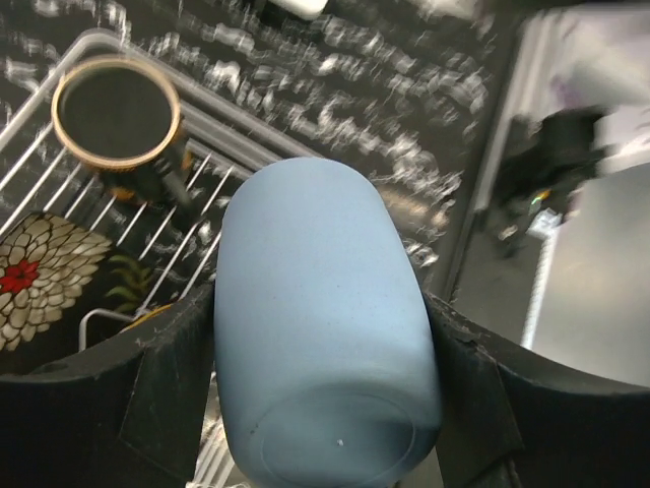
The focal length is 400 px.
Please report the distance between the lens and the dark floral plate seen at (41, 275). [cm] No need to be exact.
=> approximately 30 cm
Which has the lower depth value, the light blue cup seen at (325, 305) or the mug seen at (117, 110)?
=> the light blue cup
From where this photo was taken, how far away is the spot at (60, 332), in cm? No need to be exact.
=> approximately 35 cm
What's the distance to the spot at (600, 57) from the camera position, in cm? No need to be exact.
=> approximately 67 cm
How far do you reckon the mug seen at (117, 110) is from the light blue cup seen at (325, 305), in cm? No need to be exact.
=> approximately 33 cm
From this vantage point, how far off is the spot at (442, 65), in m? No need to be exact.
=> approximately 0.59 m
